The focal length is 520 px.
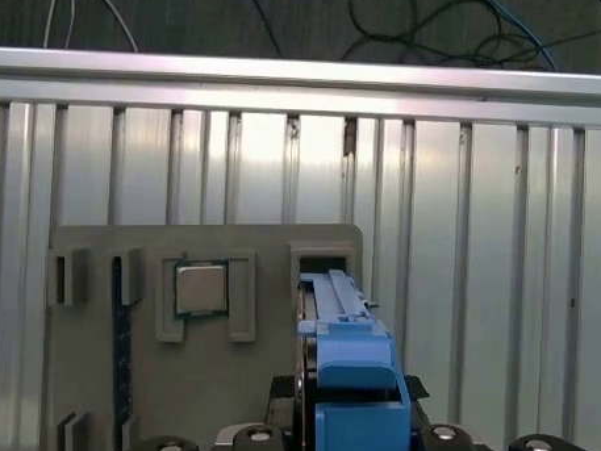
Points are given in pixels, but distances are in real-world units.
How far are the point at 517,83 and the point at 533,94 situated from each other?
0.53 inches

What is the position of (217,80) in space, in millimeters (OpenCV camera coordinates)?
(-58, -101, 362)

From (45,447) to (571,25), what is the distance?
51.73 inches

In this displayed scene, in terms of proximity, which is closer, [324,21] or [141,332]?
[141,332]

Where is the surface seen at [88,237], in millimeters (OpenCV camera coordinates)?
(-142, 8, 352)

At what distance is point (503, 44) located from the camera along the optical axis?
3.897ft

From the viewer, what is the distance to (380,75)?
1.160 ft

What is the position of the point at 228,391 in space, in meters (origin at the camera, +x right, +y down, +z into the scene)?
(-0.048, 0.110, 0.354)

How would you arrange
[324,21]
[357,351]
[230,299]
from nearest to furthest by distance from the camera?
[357,351] → [230,299] → [324,21]

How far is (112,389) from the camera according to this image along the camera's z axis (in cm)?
33.6

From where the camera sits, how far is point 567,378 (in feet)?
1.20

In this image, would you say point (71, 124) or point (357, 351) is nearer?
point (357, 351)

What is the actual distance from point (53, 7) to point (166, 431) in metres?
1.17

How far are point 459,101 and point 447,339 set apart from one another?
0.16 meters

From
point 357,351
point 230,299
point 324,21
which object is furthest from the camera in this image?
point 324,21

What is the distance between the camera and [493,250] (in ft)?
1.18

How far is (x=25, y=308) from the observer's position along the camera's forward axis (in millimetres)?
363

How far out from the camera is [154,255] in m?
0.35

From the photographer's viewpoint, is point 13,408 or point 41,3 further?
point 41,3

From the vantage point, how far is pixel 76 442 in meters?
0.34

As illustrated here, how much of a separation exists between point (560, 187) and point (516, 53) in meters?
0.97

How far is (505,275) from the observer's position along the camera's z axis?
0.36 meters

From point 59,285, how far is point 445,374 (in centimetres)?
26.1
